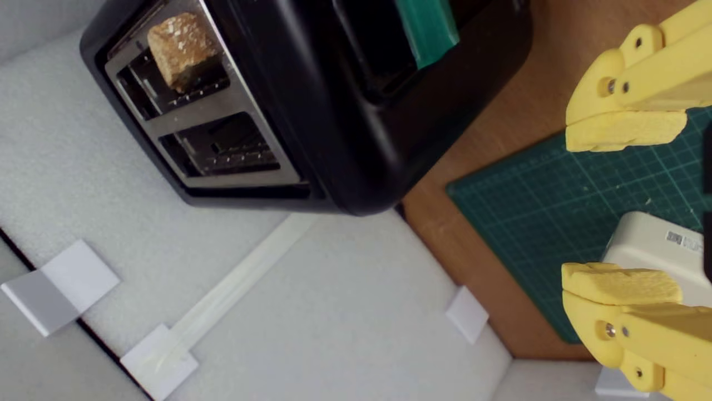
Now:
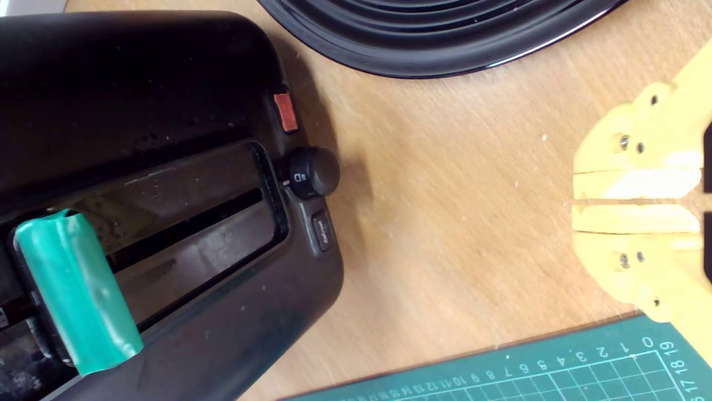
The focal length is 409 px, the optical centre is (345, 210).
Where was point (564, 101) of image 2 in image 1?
out of view
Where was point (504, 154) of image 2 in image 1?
out of view
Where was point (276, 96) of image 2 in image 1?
out of view
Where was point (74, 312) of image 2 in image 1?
[419, 20]
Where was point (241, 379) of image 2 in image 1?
[477, 104]
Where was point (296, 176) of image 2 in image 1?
out of view
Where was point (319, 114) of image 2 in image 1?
out of view
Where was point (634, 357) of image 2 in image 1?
out of view
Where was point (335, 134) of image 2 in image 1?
out of view
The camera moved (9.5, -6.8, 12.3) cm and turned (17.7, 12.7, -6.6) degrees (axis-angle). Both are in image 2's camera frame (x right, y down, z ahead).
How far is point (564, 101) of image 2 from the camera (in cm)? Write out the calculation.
Same point in image 1: out of view, so can't triangulate
Depth: about 24.7 cm
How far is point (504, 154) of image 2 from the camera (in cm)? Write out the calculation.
Same point in image 1: out of view, so can't triangulate
Depth: about 27.4 cm
